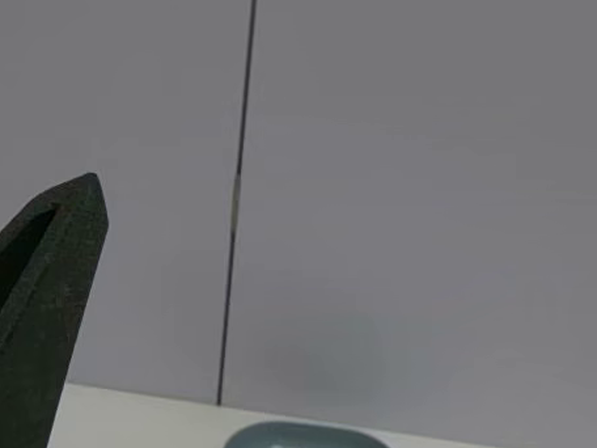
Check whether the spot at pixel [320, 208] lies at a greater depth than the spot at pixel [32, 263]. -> Yep.
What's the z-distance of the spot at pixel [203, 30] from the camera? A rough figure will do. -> 0.58 metres.
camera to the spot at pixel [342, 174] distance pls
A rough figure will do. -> 0.61 metres.
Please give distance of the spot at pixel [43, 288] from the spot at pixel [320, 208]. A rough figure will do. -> 0.53 metres.
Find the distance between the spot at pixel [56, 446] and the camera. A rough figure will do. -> 0.65 metres.
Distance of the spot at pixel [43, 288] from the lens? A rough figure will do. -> 0.10 metres.
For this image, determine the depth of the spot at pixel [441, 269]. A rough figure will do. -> 0.63 metres.
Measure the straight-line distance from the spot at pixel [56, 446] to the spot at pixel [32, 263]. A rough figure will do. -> 0.59 metres.
